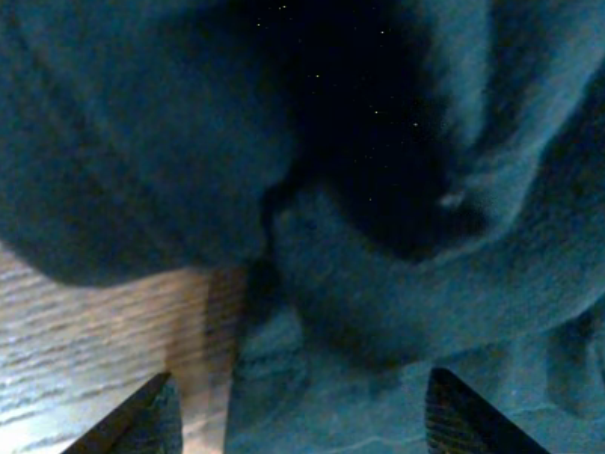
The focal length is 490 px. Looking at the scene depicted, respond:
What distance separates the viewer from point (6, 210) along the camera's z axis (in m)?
0.09

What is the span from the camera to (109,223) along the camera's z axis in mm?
89

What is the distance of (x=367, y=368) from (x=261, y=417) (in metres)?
0.02

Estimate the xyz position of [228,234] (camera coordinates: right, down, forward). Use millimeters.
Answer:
(-14, 1, 93)

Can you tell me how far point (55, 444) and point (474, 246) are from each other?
0.300 ft

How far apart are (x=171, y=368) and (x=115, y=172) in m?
0.04

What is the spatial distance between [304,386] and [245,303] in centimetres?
2.2

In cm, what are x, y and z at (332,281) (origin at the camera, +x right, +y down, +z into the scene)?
(0.6, 1.1, 9.6)

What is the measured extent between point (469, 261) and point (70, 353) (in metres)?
0.08

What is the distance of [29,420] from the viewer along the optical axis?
9.4 cm

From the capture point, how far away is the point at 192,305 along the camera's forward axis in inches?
3.73

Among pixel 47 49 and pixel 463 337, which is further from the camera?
pixel 463 337

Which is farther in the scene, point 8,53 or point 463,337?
point 463,337

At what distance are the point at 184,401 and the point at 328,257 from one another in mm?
41

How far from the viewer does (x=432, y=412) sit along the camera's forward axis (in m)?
0.09

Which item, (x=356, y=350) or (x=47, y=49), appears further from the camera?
(x=356, y=350)

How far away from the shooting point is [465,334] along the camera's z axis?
0.10 m

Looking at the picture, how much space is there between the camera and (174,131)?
0.09 metres

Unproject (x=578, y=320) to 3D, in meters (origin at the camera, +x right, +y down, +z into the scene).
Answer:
(0.063, 0.021, 0.111)

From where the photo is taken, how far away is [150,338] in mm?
95

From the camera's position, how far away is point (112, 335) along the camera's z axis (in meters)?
0.09
